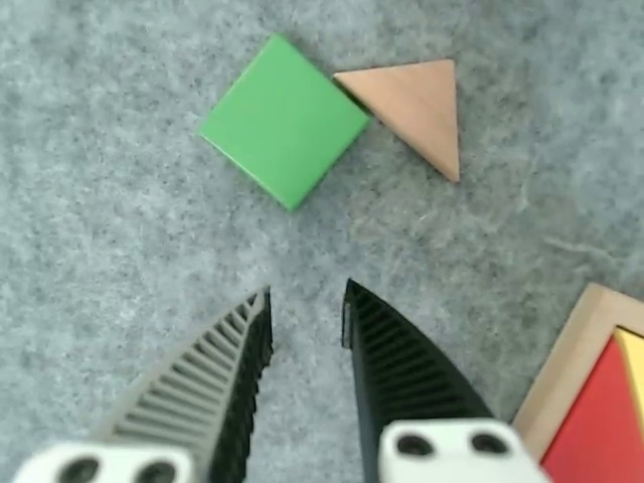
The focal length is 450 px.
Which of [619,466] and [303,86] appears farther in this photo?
[619,466]

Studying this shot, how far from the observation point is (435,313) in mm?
151

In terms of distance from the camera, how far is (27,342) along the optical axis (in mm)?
144

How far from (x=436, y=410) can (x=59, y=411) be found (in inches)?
5.06

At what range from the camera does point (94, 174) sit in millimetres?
135

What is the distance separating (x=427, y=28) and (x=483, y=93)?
0.026 metres

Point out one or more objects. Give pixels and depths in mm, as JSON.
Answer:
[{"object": "green square", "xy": [284, 121], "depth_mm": 126}, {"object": "tan triangle", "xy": [408, 101], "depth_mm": 130}]

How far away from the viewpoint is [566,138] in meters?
0.144

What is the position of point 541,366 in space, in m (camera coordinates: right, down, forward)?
(0.076, 0.042, 0.158)

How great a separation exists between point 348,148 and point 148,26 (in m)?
0.067

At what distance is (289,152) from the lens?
0.128 meters

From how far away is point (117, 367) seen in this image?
148 mm

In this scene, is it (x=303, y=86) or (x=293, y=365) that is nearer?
(x=303, y=86)

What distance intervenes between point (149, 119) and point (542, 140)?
0.395ft

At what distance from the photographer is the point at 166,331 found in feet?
0.481

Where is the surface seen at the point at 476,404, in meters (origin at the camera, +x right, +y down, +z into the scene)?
(0.028, 0.029, 0.082)

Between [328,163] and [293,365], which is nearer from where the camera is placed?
[328,163]

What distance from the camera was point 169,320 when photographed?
0.479 ft
